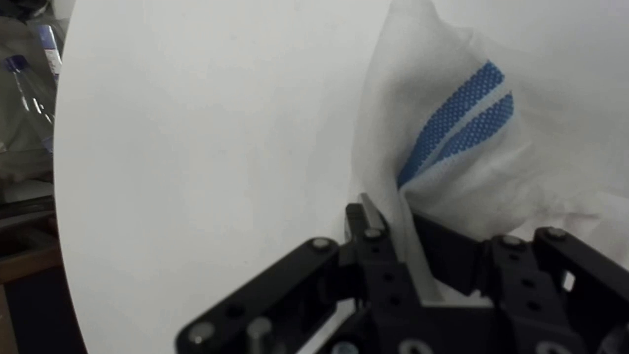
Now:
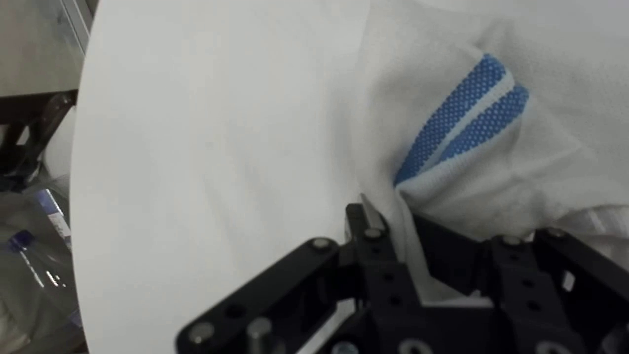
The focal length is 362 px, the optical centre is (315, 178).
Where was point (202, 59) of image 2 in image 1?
out of view
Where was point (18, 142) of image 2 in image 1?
out of view
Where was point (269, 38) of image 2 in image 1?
out of view
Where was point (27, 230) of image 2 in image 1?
[19, 56]
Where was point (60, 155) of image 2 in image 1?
out of view
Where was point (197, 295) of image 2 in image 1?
[144, 134]
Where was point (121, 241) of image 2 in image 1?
[96, 77]
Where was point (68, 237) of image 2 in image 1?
[54, 73]
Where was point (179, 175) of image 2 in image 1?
[153, 33]
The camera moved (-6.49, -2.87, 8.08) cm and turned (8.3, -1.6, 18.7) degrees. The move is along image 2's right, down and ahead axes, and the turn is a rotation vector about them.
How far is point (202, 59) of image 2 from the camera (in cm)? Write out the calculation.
Same point in image 1: out of view, so can't triangulate
Depth by eye ≈ 23.5 cm
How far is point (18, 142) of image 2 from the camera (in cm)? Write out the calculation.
Same point in image 1: out of view, so can't triangulate
Depth by eye ≈ 61.8 cm
